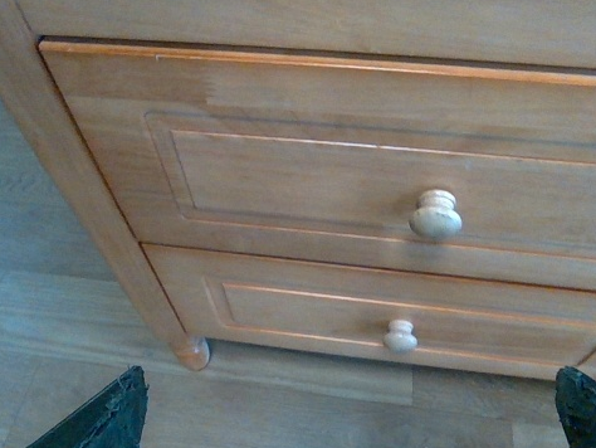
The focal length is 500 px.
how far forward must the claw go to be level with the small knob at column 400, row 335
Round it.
The forward offset of the small knob at column 400, row 335 from the gripper's fingertips along the approach axis is 21 cm.

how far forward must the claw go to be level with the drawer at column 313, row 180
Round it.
The forward offset of the drawer at column 313, row 180 from the gripper's fingertips along the approach axis is 17 cm.

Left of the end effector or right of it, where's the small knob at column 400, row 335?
To reach the small knob at column 400, row 335, the hand has to go right.

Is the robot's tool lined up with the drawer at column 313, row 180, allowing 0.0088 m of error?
No

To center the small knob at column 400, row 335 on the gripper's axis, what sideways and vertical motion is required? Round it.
To line the gripper up with the small knob at column 400, row 335 in its own frame, it should move 6 cm right and 15 cm down.

